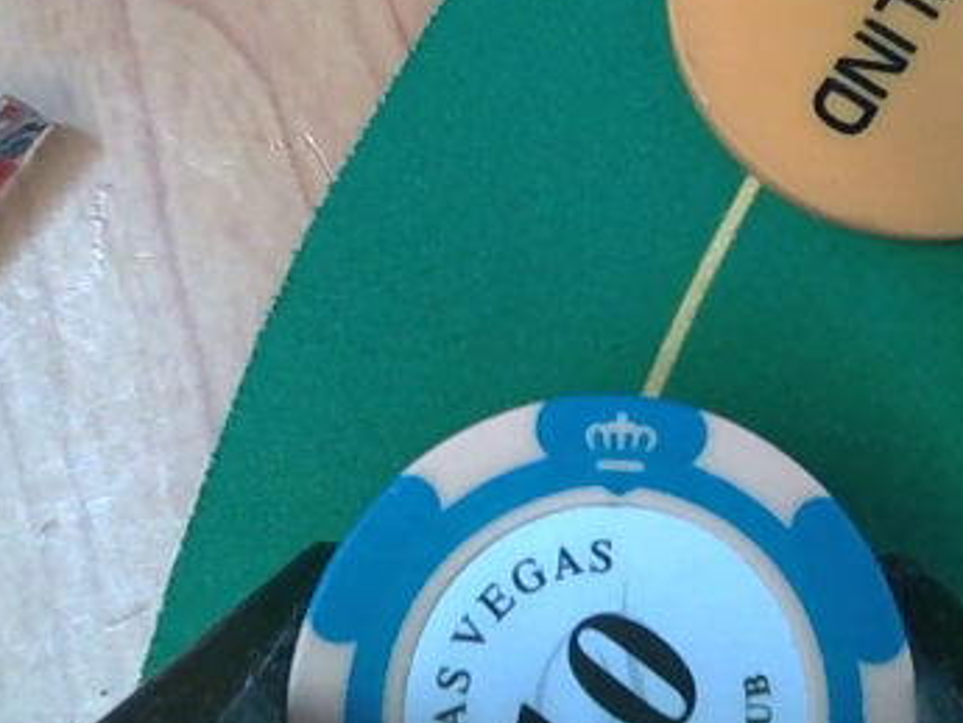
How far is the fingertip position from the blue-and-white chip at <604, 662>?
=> About 1.1 in.
